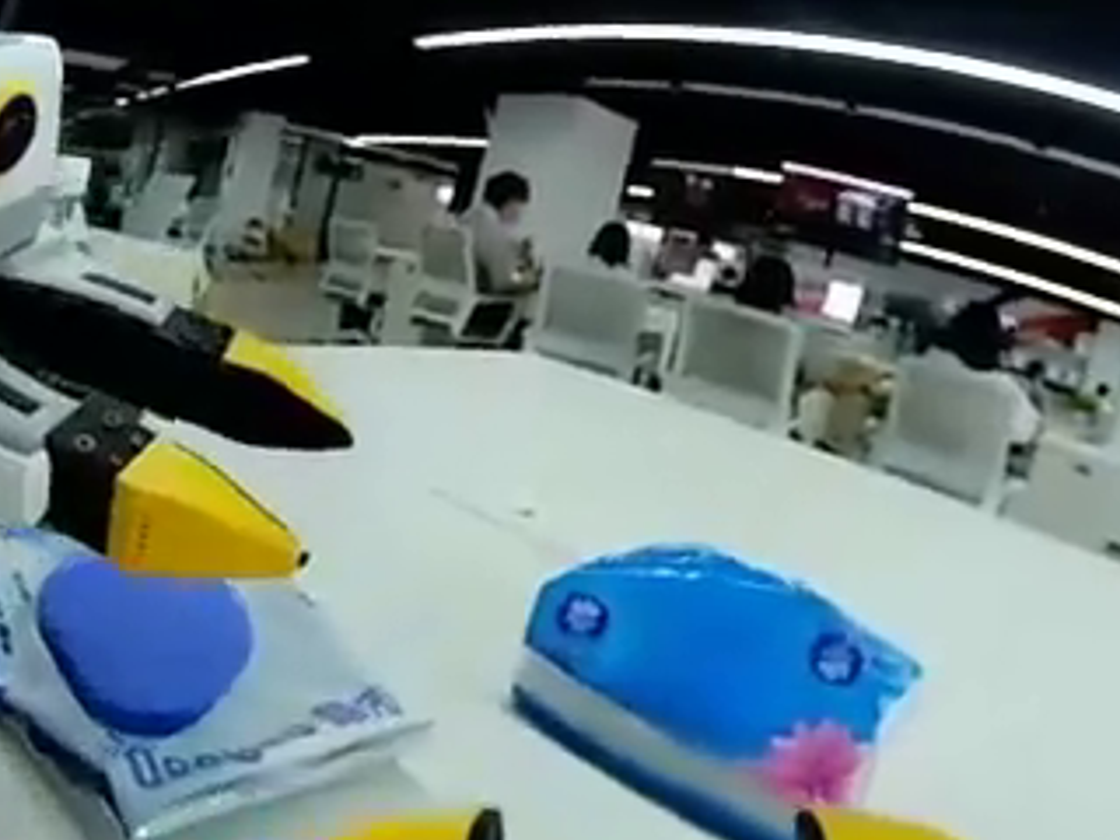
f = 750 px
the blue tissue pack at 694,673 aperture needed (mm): 87
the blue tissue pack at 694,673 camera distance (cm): 24.4
